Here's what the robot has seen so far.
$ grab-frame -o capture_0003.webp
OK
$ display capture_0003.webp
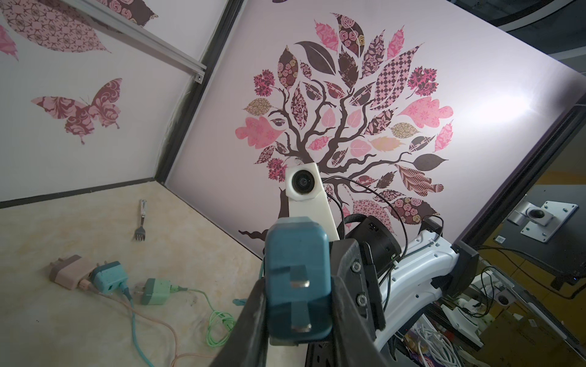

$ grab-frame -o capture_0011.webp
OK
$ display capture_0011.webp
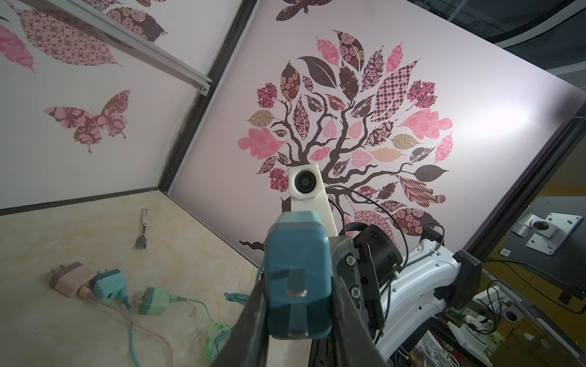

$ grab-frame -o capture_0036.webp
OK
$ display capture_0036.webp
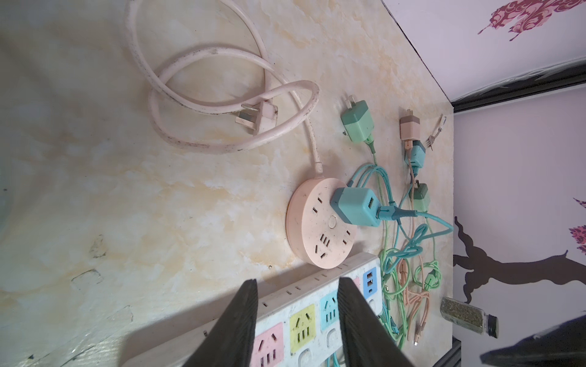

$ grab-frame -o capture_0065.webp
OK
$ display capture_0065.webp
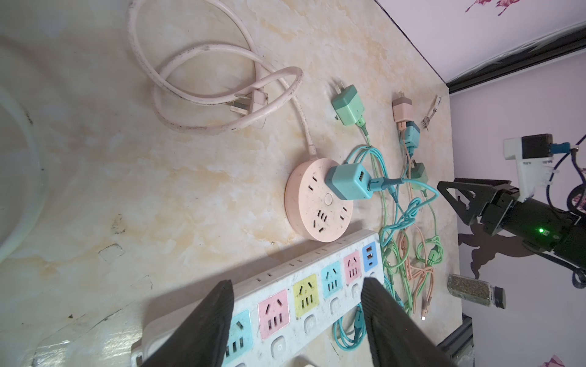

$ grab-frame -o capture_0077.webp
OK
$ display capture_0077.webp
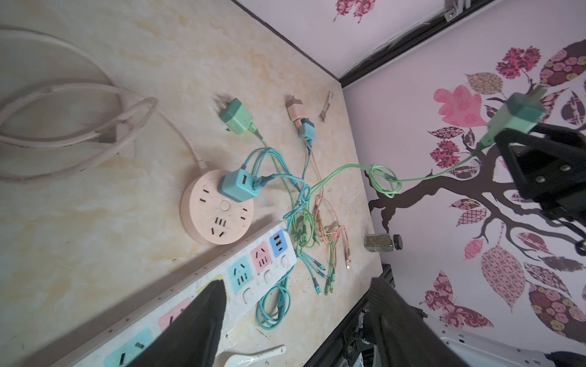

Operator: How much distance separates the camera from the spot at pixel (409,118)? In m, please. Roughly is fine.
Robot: About 0.75 m
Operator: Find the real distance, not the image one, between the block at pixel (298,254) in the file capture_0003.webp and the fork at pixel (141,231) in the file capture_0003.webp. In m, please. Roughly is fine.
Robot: About 0.62 m
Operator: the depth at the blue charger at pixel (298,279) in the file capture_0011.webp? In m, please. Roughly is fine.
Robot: About 0.08 m
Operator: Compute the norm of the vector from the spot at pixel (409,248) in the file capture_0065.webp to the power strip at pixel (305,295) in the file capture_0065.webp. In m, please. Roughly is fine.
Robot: About 0.29 m
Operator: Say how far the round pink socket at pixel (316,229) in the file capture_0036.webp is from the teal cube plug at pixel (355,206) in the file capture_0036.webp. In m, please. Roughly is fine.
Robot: About 0.05 m
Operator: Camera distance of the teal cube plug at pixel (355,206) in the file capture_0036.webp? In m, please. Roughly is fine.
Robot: About 0.22 m
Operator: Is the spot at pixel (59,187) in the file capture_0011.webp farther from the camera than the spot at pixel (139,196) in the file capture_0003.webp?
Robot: No
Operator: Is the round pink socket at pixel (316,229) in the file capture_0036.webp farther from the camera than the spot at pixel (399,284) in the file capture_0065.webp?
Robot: No
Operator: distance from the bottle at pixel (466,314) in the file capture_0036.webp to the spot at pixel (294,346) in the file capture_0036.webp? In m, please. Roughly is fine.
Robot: About 0.55 m
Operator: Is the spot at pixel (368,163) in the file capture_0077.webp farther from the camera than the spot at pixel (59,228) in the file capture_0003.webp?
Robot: Yes
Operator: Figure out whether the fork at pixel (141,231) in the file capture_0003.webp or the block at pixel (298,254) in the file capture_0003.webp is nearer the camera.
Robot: The block
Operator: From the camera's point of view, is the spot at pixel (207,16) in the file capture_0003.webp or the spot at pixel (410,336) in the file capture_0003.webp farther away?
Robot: The spot at pixel (410,336) in the file capture_0003.webp
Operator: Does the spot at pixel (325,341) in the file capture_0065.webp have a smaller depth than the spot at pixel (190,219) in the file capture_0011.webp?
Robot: Yes
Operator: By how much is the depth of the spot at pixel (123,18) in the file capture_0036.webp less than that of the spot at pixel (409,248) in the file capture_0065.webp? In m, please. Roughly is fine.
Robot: 0.26 m
